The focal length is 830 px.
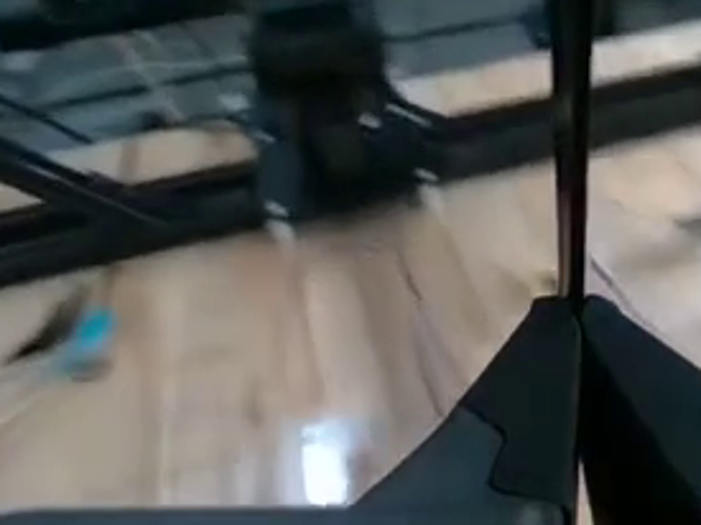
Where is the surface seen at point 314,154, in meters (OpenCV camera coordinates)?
(-0.022, -0.076, 0.585)

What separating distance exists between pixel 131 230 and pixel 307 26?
0.628ft

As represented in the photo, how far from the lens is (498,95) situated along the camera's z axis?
69.6 centimetres

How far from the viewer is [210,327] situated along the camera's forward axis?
53.5cm

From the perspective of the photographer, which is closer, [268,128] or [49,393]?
[49,393]

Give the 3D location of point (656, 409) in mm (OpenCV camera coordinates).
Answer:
(27, 13, 71)

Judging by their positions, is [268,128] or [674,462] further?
[268,128]

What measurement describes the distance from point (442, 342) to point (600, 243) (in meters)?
0.132

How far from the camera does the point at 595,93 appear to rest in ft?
2.166

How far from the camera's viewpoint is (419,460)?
0.215 ft

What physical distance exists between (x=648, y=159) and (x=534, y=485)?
1.919ft

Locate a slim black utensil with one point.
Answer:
[569, 36]

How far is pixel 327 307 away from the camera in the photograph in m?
0.529

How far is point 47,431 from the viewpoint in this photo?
19.37 inches

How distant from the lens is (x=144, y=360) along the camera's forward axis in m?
0.524

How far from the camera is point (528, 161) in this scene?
61.9 centimetres

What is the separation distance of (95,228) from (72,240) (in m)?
0.017
